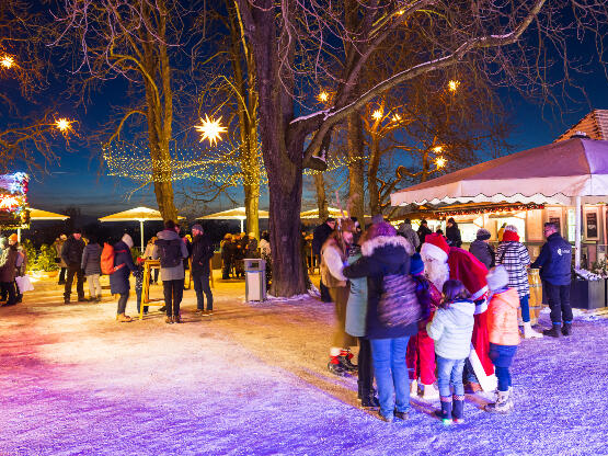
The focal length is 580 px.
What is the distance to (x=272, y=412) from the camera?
17.1ft

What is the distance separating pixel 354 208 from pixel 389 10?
251 inches

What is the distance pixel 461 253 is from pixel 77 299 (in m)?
11.4

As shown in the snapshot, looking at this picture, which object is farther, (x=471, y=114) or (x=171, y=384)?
(x=471, y=114)

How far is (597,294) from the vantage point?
1059 centimetres

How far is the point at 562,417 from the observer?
4973 millimetres

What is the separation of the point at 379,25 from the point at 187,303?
26.3 ft

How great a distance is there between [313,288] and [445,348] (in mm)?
9144

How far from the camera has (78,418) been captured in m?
5.11

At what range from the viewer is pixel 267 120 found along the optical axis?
12882 millimetres

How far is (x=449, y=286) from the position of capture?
4.68m

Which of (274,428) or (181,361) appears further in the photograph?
(181,361)

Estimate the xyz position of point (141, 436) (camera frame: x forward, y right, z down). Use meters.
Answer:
(4.64, -1.32, 1.69)

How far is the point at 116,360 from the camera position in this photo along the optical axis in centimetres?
741

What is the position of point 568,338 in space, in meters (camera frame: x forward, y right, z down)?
(8.30, 3.75, 1.57)

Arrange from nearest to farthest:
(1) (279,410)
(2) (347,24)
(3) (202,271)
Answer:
(1) (279,410)
(3) (202,271)
(2) (347,24)

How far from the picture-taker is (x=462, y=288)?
4.71 metres

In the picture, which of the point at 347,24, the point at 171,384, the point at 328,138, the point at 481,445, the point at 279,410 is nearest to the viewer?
the point at 481,445

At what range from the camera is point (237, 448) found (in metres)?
4.35

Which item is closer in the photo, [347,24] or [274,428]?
[274,428]

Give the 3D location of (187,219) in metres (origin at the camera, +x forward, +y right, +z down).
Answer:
(29.12, -5.91, -0.42)

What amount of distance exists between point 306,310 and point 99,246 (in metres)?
5.08

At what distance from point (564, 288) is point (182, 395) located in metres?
5.75
